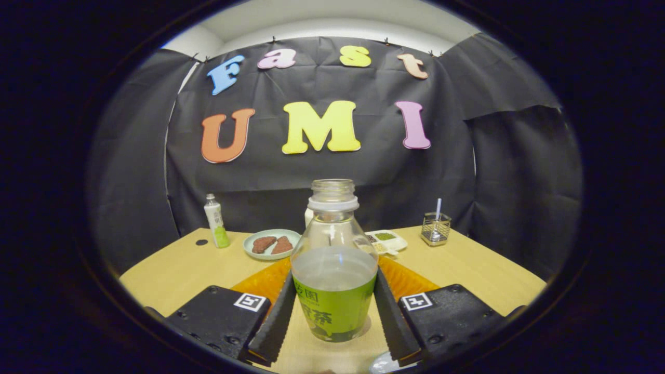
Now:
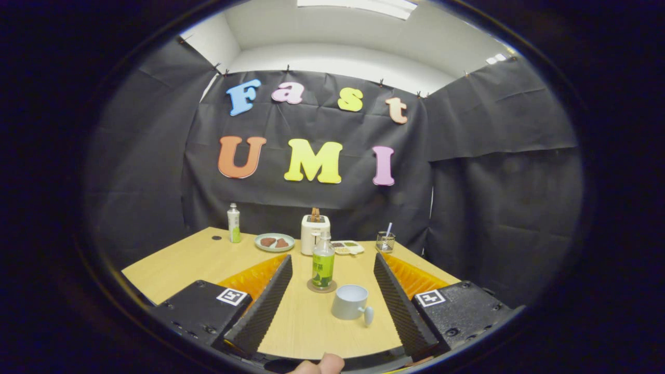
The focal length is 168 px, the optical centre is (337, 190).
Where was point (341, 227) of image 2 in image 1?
[371, 210]
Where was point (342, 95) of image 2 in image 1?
[343, 53]
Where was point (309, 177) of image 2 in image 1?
[317, 147]
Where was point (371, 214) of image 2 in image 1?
[406, 190]
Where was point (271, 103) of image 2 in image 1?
[258, 72]
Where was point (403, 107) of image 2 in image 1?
[419, 63]
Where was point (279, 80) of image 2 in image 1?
[265, 51]
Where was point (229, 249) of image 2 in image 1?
[215, 256]
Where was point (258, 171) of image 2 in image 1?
[249, 149]
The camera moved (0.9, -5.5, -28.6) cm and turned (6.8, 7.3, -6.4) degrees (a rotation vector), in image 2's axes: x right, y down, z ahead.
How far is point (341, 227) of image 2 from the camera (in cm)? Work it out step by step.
Match in image 1: (371, 210)
Lens distortion: small
Without the rotation = (371, 210) rotated by (-6.8, -7.3, 6.4) degrees = (346, 233)
Parallax in y = 233 - 227 = 6 px, too small to triangulate
Depth: about 100.6 cm
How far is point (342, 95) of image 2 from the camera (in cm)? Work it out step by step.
Match in image 1: (343, 53)
Lens distortion: too large to triangulate
Depth: about 106.2 cm
